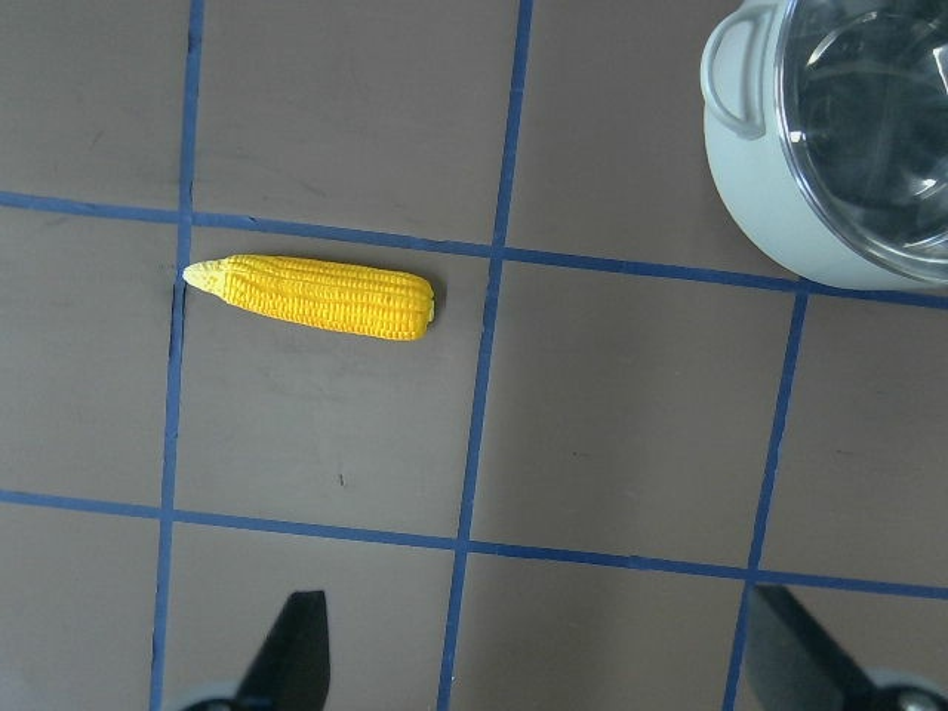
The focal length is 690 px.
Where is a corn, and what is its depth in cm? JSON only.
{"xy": [311, 292], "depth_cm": 48.6}
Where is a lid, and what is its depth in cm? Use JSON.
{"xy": [861, 62], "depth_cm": 46.8}
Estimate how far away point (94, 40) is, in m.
0.506
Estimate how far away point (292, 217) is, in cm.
52.5
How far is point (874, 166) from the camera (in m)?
0.474
